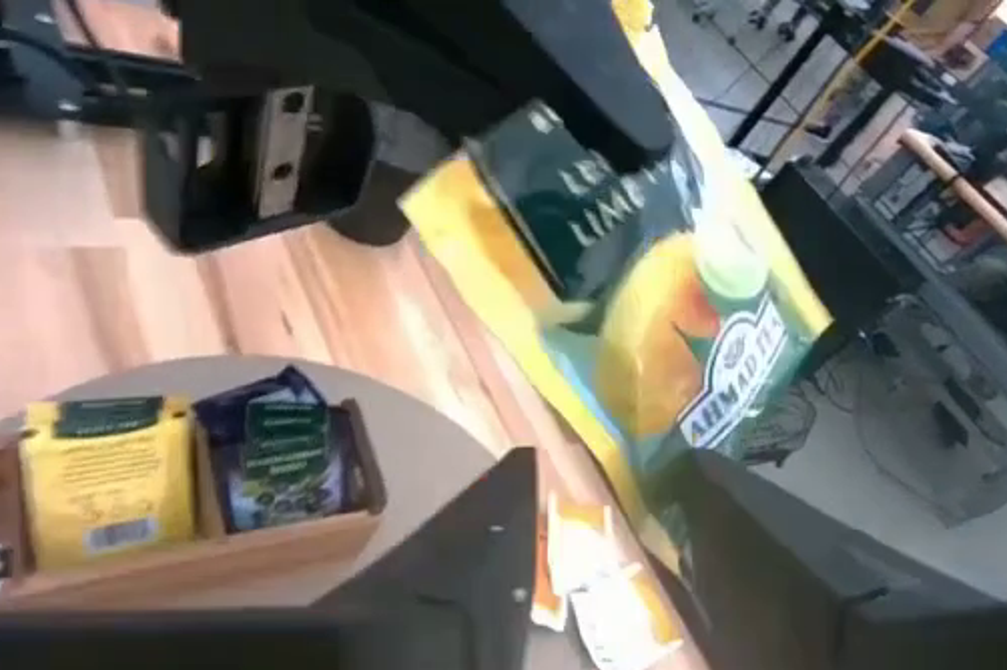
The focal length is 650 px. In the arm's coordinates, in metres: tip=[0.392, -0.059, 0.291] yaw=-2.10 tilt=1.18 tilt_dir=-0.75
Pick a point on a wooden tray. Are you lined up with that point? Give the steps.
Wooden tray: at (183, 552)
Going straight down, the gripper lands at: (620, 475)
Offset right in the picture ≈ -0.079 m
Offset up in the picture ≈ 0.087 m (as if seen from straight overhead; perspective puts the point's pixel below the landing spot)
Picture right, in the arm's axes = (cos(yaw), sin(yaw)) = (cos(-2.10), sin(-2.10)) = (-0.505, -0.863)
Picture up, in the arm's axes = (-sin(yaw), cos(yaw)) = (0.863, -0.505)
Move = offset right × picture right + offset up × picture up = -0.079 × (-0.505, -0.863) + 0.087 × (0.863, -0.505) = (0.115, 0.024) m
Target = tip + move = (0.392, -0.059) + (0.115, 0.024) = (0.507, -0.035) m
Distance to move = √(0.115² + 0.024²) = 0.117 m
Lined up (within 0.02 m)? 0.117 ≥ 0.02, so no
